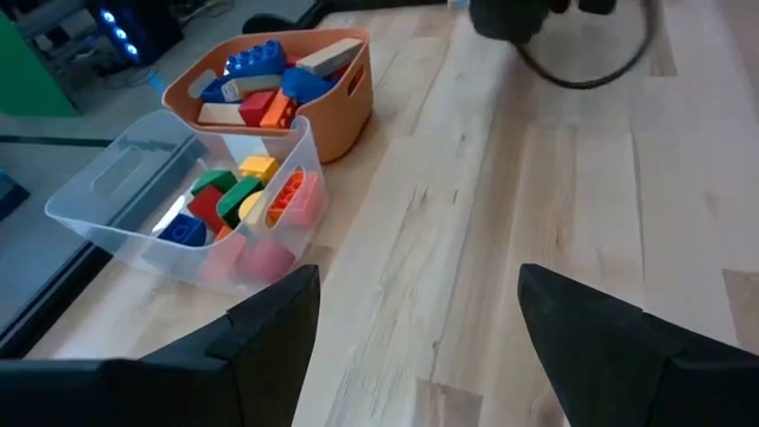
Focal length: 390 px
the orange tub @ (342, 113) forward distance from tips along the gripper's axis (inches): 11
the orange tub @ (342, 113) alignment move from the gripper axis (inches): left 2, then up 1
